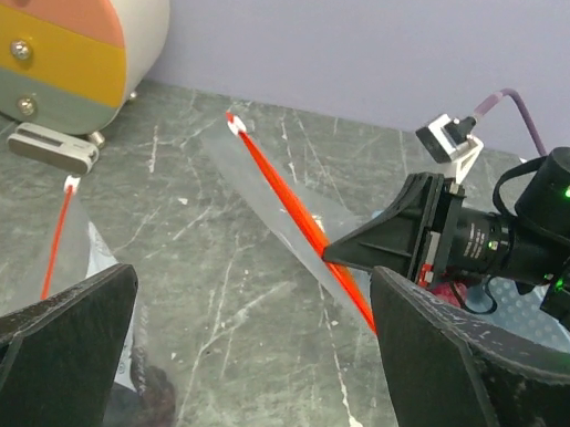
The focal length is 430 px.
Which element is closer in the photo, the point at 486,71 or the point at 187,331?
the point at 187,331

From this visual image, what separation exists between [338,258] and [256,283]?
17.4 cm

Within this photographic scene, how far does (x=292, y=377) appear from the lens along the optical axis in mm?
480

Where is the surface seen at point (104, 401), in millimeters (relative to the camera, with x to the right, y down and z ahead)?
(-53, 55, 123)

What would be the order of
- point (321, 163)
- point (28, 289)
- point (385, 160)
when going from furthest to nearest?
1. point (385, 160)
2. point (321, 163)
3. point (28, 289)

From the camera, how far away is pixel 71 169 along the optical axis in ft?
1.832

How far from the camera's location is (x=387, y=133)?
35.34 inches

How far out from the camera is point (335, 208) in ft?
2.267

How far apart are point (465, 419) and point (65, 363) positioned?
0.278 feet

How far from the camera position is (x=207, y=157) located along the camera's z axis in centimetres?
66.8

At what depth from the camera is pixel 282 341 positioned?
506 mm

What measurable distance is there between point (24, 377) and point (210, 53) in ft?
2.352

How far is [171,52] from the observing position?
71.6cm

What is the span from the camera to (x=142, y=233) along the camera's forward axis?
536 millimetres

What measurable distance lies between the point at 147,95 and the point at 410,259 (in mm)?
527

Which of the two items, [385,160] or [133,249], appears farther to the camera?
[385,160]

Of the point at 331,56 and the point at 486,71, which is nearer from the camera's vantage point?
the point at 331,56

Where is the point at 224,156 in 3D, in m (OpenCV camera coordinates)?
(-0.096, -0.089, 0.681)

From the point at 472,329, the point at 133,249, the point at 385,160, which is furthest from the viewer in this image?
the point at 385,160

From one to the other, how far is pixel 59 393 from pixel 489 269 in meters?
0.383

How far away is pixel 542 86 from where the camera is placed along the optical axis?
877mm

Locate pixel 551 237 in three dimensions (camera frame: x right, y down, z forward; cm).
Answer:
(22.3, 2.0, 36.8)

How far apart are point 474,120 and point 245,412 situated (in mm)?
359
